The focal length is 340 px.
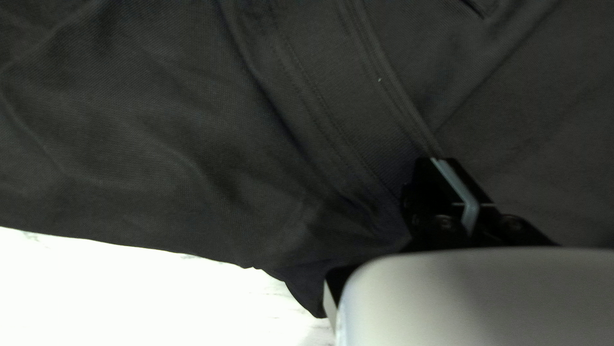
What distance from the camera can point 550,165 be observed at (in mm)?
226

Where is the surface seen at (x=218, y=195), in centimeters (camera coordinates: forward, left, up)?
(18.3, 4.3, -1.1)

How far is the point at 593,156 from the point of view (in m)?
0.23

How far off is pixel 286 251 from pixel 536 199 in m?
0.18

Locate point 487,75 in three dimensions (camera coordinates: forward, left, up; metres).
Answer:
(0.161, -0.091, 0.048)

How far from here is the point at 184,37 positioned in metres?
0.14

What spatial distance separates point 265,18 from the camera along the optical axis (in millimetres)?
141

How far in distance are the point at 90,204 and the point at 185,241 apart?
54 millimetres

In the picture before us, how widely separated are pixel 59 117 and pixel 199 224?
8.5cm

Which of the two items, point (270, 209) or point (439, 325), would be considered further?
point (270, 209)

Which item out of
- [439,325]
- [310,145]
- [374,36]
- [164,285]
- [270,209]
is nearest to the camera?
[439,325]

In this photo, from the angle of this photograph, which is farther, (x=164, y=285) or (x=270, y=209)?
(x=164, y=285)

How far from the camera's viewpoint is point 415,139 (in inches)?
6.66

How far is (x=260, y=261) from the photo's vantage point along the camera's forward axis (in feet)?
0.68

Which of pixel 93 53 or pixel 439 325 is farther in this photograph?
pixel 93 53

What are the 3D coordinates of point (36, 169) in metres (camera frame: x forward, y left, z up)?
(0.164, 0.127, 0.002)

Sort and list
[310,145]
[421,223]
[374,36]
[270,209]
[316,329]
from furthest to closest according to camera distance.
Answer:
[316,329] > [270,209] > [310,145] > [374,36] > [421,223]

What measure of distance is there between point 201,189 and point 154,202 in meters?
0.03

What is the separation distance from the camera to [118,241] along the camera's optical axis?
195 millimetres

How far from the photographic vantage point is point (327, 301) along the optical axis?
0.328 ft

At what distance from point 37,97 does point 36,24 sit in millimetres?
31

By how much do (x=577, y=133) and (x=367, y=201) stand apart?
0.15m

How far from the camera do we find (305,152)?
176 millimetres
